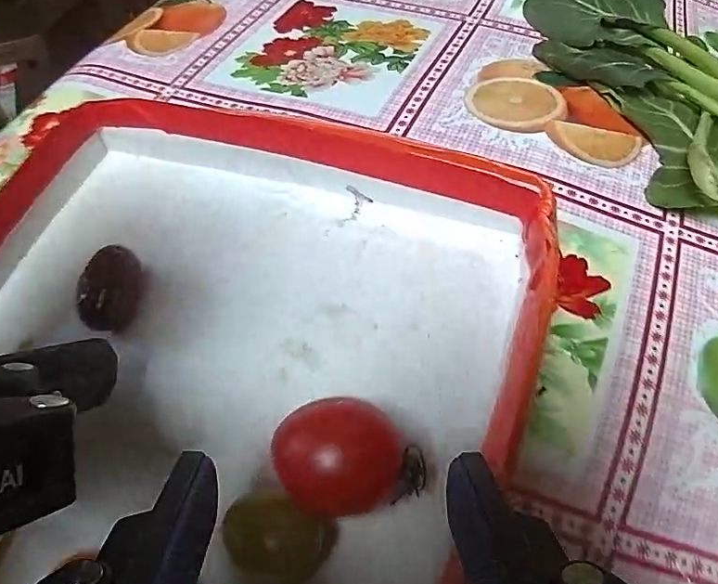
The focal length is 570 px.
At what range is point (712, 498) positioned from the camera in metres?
0.138

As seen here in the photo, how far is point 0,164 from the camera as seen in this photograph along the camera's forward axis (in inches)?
9.49

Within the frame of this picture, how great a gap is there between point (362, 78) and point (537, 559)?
0.234m

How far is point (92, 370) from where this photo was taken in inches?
5.45

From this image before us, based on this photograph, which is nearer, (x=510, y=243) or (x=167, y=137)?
(x=510, y=243)

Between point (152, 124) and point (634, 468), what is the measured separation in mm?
217

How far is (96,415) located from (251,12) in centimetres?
25.4

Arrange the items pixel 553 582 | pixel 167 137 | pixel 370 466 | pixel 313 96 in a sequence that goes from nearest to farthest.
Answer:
pixel 553 582 → pixel 370 466 → pixel 167 137 → pixel 313 96

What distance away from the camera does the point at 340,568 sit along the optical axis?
5.39 inches

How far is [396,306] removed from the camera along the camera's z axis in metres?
0.183

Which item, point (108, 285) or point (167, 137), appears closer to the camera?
point (108, 285)

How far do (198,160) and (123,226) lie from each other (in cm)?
4.1

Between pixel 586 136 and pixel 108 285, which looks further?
pixel 586 136

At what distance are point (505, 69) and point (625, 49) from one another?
70 mm

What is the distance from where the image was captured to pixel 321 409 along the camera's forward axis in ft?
0.446

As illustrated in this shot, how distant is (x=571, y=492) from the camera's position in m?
0.146

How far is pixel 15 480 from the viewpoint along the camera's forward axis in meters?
0.071

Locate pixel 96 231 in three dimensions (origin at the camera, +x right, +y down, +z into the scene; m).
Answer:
(-0.106, -0.025, 0.214)

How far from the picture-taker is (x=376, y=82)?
260mm

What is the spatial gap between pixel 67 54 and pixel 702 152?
50.01 inches

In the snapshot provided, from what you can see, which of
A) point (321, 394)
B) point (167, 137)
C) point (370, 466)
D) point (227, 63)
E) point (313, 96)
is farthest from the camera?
point (227, 63)

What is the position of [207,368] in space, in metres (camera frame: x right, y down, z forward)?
(-0.048, 0.024, 0.174)

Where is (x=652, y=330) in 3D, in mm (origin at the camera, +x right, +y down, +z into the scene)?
(98, 12, 173)
